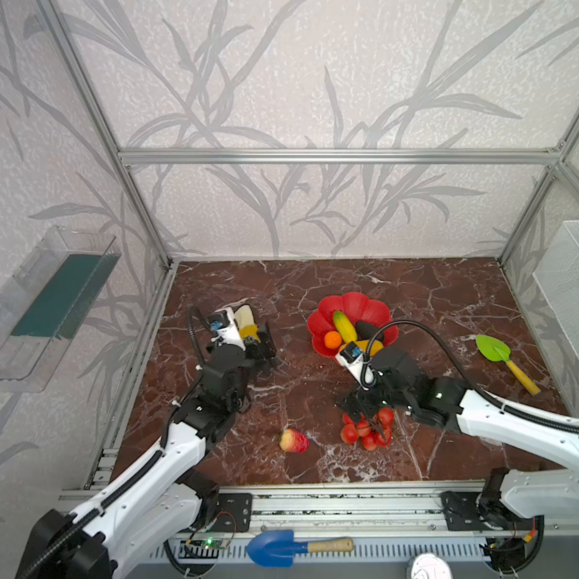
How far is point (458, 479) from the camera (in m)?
0.801
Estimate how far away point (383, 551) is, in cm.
71.9
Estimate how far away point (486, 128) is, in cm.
93.6
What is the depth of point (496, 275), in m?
1.203
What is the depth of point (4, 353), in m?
0.635
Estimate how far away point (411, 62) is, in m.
0.814
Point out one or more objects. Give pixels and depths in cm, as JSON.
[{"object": "green circuit board", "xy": [203, 546], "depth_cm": 72.3}]
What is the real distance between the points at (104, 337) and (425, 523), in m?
0.894
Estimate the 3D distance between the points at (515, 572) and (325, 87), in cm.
111.0
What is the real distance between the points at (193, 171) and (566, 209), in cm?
105.2
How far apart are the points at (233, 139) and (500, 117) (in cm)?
69.6
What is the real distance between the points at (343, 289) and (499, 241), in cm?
57.2
